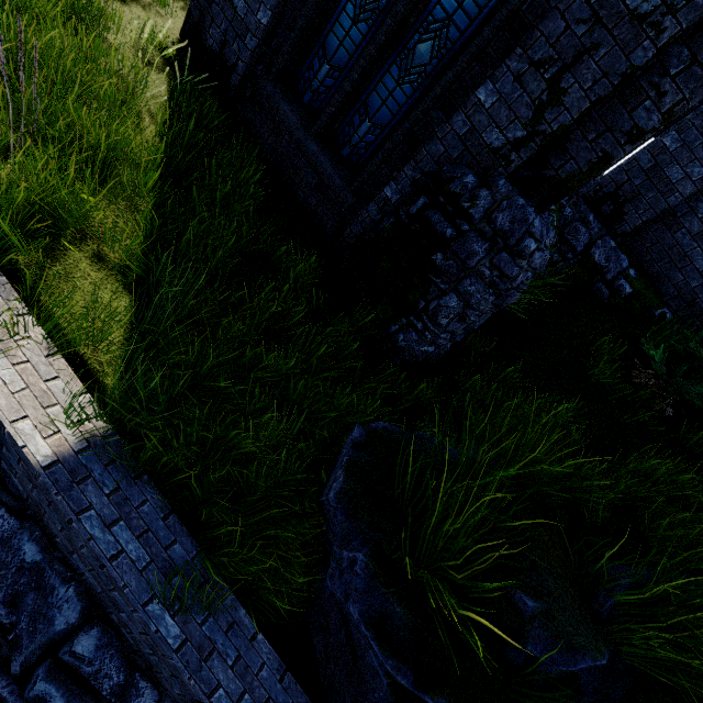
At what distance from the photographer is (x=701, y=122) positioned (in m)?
5.22

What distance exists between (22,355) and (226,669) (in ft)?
8.79

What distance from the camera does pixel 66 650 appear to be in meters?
2.71

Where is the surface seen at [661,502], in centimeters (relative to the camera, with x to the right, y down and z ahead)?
(351, 171, 397)

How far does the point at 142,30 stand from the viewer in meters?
5.12

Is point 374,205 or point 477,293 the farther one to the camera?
point 374,205

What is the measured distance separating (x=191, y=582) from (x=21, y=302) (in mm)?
2443

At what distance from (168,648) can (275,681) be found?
863 mm

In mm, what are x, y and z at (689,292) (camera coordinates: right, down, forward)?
(5882, -1023, 6121)

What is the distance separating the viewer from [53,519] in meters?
2.61

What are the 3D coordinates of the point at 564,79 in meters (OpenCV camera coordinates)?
(2.17, -2.78, 3.60)

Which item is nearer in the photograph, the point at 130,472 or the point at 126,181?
the point at 130,472

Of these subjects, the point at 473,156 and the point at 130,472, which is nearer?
the point at 130,472

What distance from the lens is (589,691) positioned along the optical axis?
106 inches

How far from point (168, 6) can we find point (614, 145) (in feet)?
23.9

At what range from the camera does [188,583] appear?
2377 mm

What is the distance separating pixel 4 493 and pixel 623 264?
28.4 ft

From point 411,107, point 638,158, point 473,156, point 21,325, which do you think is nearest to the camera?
point 21,325

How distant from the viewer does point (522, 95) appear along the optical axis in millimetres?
3801

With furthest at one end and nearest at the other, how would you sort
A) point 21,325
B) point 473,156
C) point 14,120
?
point 473,156 → point 14,120 → point 21,325

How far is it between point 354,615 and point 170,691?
1911 mm

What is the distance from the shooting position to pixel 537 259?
4277 millimetres

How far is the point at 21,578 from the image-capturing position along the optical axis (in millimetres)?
2797
